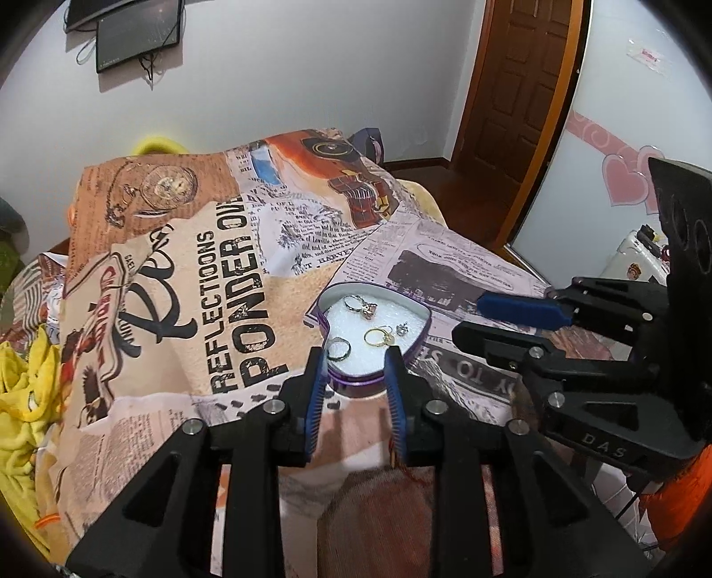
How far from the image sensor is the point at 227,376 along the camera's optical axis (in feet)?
0.683

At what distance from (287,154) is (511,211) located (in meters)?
1.036

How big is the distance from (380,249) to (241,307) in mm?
178

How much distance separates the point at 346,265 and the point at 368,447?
0.662 feet

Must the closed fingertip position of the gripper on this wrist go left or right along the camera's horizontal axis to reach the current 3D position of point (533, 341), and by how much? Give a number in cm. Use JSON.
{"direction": "right", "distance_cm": 8.3}

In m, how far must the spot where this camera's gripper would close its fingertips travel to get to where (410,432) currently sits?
0.062

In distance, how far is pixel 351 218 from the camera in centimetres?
40.9

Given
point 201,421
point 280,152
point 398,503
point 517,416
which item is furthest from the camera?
point 280,152

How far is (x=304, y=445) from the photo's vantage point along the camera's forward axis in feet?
0.224

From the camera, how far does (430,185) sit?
1.864 metres

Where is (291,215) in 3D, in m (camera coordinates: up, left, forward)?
(0.099, 0.092, 0.366)

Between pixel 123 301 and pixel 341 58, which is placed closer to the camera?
pixel 123 301

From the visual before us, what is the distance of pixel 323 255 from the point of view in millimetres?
331

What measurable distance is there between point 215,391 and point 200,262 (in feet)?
0.527

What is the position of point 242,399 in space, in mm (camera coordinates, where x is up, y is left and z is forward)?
(-94, 95, 198)

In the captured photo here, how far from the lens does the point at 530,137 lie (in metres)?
1.339

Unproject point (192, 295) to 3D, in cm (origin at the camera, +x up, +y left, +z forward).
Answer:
(-1.0, 17.7, 25.6)

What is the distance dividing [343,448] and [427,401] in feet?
0.431

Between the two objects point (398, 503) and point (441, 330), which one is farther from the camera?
point (441, 330)

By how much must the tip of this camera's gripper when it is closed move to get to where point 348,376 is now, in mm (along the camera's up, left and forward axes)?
(-30, 6, 59)

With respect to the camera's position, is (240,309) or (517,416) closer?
(517,416)

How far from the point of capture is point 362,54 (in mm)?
1126

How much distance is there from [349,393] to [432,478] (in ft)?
0.311

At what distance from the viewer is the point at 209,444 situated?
0.202ft

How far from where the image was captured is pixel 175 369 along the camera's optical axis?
7.60 inches

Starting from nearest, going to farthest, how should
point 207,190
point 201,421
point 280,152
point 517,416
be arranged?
point 201,421 < point 517,416 < point 207,190 < point 280,152

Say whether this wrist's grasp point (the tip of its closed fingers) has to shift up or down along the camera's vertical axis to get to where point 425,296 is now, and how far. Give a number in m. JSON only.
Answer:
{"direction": "up", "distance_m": 0.024}
